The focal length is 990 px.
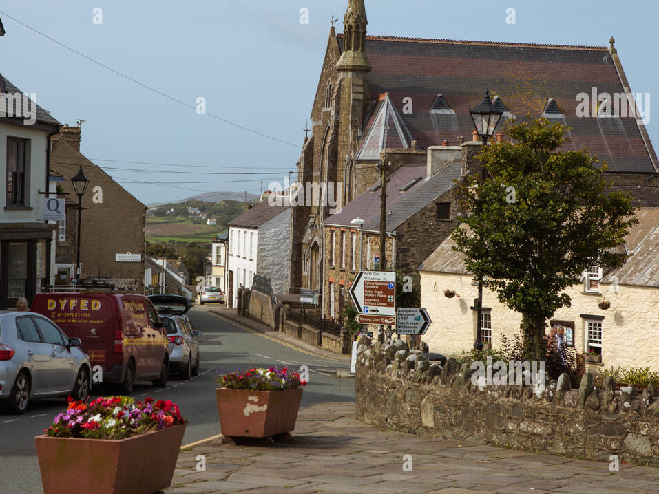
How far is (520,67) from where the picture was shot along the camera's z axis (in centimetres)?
7400

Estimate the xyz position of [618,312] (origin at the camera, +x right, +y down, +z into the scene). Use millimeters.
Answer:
(9639, 2166, 33297)

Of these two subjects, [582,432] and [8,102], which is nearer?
[582,432]

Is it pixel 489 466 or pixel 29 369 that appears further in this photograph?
pixel 29 369

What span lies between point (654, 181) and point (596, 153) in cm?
432

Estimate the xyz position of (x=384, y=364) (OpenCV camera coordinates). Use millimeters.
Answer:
(875, 1877, 15800)

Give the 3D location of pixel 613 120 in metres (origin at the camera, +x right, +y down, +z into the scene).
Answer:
(20.54, -9.21, 72.05)

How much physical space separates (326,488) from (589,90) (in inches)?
2708

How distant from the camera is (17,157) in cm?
2816

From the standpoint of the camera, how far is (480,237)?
2383cm

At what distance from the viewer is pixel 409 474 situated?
10.5m

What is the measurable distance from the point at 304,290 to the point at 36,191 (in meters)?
33.2

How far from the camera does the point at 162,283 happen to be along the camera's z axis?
257ft

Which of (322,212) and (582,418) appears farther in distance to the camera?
(322,212)

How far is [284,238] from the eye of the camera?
76.6m

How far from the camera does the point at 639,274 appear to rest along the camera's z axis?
33.0 metres

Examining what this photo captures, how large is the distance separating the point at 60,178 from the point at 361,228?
61.9ft

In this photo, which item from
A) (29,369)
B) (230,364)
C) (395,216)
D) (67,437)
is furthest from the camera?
(395,216)

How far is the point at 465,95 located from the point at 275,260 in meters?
19.0

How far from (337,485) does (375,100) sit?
62.5m

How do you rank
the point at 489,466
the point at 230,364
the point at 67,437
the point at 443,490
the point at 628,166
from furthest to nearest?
the point at 628,166 > the point at 230,364 > the point at 489,466 > the point at 443,490 > the point at 67,437

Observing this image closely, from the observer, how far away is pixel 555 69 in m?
74.5

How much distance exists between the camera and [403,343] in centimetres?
1677
